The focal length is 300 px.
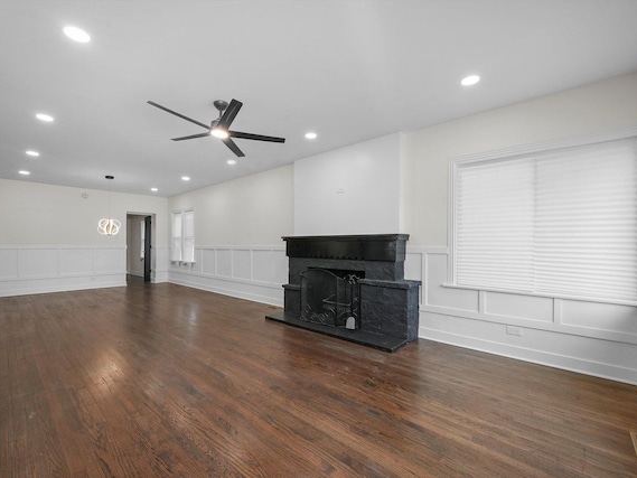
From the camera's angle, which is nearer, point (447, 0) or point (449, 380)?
point (447, 0)

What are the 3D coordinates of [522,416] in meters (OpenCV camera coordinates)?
(1.50, 1.32, 2.23)

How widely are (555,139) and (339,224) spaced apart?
110 inches

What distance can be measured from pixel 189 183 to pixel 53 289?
177 inches

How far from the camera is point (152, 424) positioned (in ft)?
6.69

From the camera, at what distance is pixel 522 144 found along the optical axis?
3335 mm

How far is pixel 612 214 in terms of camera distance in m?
2.89

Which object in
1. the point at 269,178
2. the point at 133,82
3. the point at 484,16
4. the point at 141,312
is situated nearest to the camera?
the point at 484,16

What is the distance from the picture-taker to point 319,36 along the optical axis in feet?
7.23

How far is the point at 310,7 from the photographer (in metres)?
1.92

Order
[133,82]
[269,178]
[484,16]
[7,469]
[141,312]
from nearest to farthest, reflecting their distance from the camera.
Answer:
[7,469], [484,16], [133,82], [141,312], [269,178]

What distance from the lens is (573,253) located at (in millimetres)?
3086

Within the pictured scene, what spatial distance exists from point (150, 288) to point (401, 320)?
7.29m

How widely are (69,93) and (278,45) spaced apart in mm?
2296

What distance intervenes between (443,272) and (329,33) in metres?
2.99

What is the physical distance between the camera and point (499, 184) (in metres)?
3.53

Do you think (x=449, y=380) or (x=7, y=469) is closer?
(x=7, y=469)

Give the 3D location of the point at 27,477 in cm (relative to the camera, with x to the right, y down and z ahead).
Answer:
(-157, 129, 157)

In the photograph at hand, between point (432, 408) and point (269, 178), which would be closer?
point (432, 408)

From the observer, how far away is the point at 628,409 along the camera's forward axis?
93.0 inches

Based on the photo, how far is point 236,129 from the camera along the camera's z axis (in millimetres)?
3950

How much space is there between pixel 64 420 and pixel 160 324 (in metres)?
2.55

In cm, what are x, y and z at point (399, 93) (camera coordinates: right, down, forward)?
(83, -150, 309)
